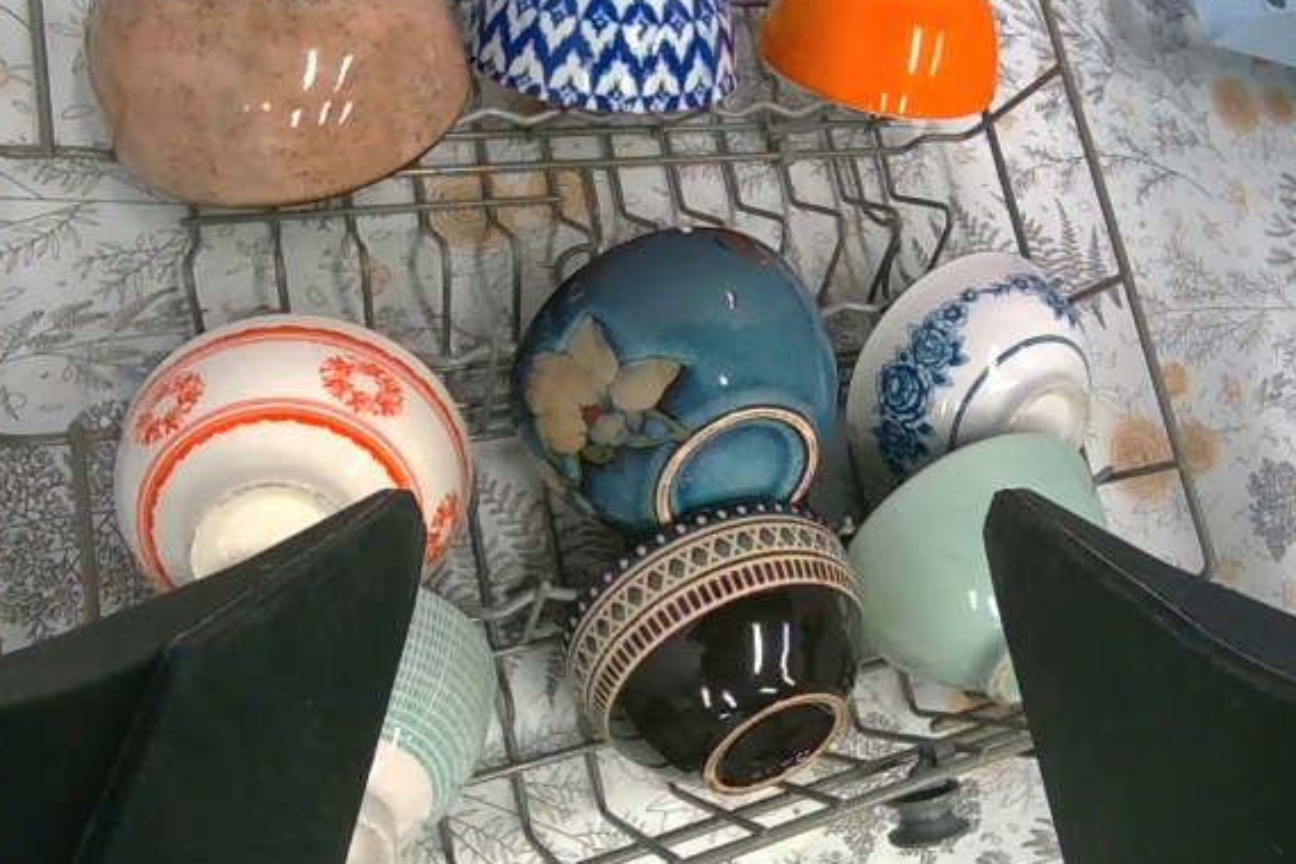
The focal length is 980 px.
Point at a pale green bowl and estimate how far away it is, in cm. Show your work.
Position in the image: (921, 571)
Edges: (909, 674), (1027, 433)
Size in the image = sqrt((1027 - 909)^2 + (674 - 433)^2) = 268 px
True size: about 10.3 cm
Depth = focal length * true size / size in the image = 980 * 10.3 / 268 = 37.7 cm
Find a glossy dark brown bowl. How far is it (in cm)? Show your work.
Position in the image: (715, 651)
Edges: (584, 698), (858, 607)
Size in the image = sqrt((858 - 584)^2 + (698 - 607)^2) = 289 px
True size: about 9.7 cm
Depth = focal length * true size / size in the image = 980 * 9.7 / 289 = 32.9 cm
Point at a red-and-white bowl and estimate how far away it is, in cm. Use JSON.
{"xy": [294, 417], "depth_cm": 28.8}
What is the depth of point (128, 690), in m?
0.075
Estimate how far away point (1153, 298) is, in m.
0.556
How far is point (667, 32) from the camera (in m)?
0.367
